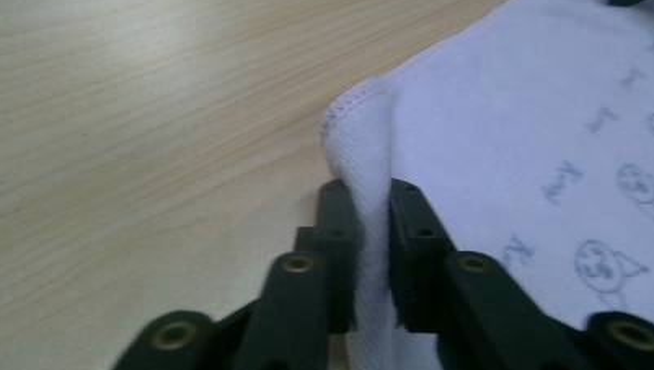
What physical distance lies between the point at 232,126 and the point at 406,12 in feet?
0.42

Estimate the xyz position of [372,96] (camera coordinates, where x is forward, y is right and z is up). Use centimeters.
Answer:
(10.8, 1.4, 2.7)

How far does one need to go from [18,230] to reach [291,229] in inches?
3.03

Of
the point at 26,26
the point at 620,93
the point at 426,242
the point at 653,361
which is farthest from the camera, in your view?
the point at 620,93

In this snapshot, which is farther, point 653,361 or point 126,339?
point 126,339

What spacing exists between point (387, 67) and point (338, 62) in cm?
2.4

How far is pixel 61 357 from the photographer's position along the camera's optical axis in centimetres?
8.7

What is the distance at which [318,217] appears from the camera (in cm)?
8.2

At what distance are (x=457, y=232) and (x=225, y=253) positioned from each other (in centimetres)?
7.1

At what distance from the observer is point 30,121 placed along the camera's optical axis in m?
0.12

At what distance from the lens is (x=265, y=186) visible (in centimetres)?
12.3

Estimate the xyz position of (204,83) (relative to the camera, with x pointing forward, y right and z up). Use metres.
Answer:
(0.143, -0.049, 0.041)

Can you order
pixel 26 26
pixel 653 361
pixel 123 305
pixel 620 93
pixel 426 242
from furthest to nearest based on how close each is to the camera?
1. pixel 620 93
2. pixel 26 26
3. pixel 123 305
4. pixel 426 242
5. pixel 653 361

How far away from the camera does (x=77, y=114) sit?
12.4 centimetres

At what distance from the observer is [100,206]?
0.11 meters

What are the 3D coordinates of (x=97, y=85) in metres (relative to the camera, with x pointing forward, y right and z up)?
(0.132, -0.085, 0.037)

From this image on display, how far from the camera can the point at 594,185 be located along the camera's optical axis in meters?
0.14

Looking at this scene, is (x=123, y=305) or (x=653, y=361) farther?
(x=123, y=305)

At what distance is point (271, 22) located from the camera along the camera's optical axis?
6.76 inches

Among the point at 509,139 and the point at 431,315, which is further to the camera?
the point at 509,139

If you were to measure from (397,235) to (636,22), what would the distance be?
265mm

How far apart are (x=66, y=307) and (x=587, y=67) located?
25.5 centimetres

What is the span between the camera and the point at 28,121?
11.9 centimetres
